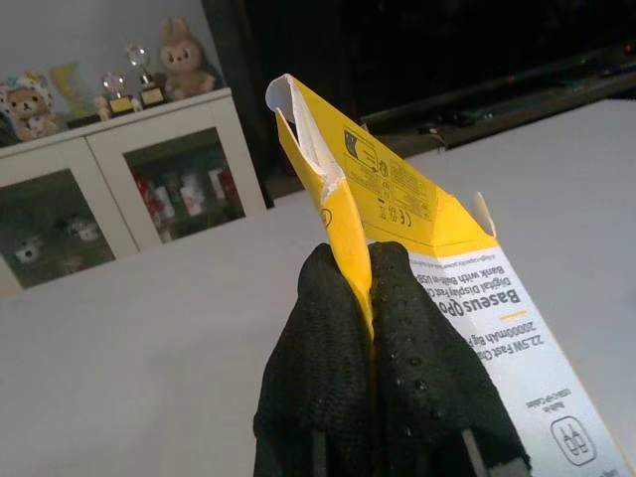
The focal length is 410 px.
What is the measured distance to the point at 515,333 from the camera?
0.422 feet

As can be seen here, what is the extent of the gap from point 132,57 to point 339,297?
1311 mm

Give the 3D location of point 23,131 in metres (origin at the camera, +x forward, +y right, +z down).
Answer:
(1.074, -0.801, -0.294)

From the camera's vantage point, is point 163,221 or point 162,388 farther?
point 163,221

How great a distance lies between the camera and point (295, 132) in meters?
0.105

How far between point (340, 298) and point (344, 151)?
0.060 meters

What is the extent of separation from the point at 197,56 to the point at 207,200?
0.450 metres

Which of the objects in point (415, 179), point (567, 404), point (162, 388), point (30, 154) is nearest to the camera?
point (567, 404)

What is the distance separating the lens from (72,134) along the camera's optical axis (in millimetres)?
904

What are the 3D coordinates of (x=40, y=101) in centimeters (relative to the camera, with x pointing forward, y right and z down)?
(107.6, -75.7, -37.5)

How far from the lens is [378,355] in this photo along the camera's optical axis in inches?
2.58

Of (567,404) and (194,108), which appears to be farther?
(194,108)

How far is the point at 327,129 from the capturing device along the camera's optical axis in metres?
0.111

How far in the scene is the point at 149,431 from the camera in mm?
278

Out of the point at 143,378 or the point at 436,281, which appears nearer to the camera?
the point at 436,281

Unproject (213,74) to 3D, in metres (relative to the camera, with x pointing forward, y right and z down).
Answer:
(1.233, -0.335, -0.512)

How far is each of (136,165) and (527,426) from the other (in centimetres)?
105.0

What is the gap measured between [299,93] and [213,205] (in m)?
1.037

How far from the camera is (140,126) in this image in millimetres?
942

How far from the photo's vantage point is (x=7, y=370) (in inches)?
15.54

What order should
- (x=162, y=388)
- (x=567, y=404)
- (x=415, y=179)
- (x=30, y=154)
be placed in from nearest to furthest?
(x=567, y=404), (x=415, y=179), (x=162, y=388), (x=30, y=154)

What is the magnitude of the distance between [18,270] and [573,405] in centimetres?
117.9

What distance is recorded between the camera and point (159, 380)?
328 mm
